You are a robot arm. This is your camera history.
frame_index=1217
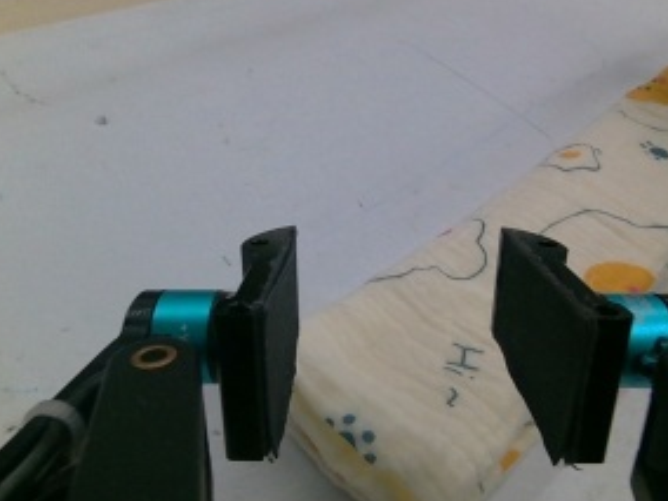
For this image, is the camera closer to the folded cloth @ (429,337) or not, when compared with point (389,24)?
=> yes
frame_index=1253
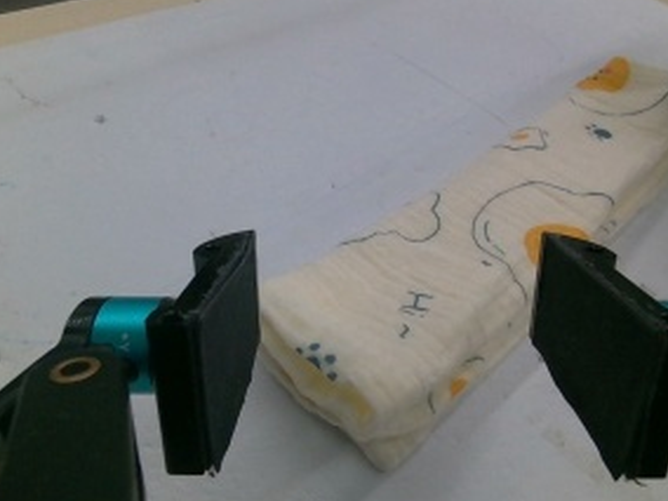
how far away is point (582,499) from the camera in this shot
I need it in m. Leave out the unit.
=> 0.169
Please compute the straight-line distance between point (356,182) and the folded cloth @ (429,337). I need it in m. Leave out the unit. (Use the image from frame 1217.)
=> 0.101
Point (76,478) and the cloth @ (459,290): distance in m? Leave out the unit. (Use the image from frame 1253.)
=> 0.152
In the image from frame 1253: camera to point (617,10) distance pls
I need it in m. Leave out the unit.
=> 0.473
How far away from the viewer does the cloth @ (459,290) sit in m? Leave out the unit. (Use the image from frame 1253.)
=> 0.185
